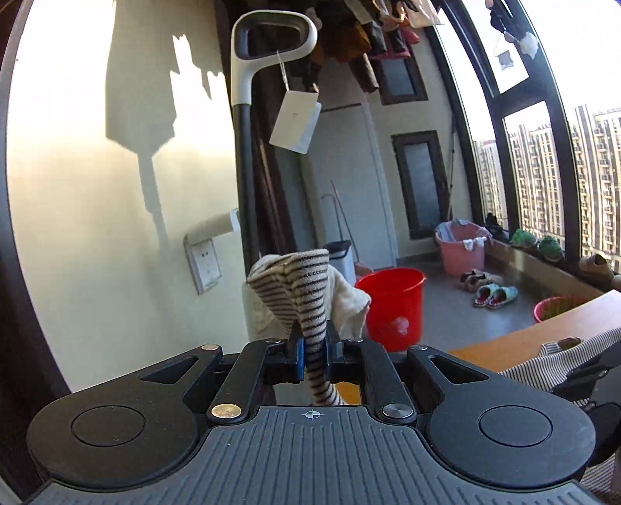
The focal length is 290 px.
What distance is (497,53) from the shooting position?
1.056 meters

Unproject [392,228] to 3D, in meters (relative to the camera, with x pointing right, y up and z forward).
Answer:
(0.723, 0.242, 2.520)

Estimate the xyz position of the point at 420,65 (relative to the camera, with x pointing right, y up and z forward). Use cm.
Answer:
(101.7, 177.3, 214.7)

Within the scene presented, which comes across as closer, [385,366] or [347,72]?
[385,366]

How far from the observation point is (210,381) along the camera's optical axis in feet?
0.259

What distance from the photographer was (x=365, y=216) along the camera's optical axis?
8.234 ft

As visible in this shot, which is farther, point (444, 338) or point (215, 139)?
point (444, 338)

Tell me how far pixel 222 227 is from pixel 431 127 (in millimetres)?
2409

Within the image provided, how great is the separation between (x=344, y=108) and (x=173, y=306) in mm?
2365

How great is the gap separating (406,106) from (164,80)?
2.332 metres

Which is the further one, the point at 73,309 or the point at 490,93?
the point at 490,93

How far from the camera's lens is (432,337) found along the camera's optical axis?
1313mm

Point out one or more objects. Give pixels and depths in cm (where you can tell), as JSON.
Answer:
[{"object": "garment", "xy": [558, 361]}, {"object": "sleeve-like strip", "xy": [308, 295], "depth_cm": 11.4}, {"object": "vacuum handle", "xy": [248, 116], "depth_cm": 42.7}]

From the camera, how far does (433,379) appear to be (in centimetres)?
7.0

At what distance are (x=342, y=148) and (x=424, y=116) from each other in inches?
32.43

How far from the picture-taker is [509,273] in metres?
1.666

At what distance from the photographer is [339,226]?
2.521 meters

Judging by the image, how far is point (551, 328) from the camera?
1.113ft
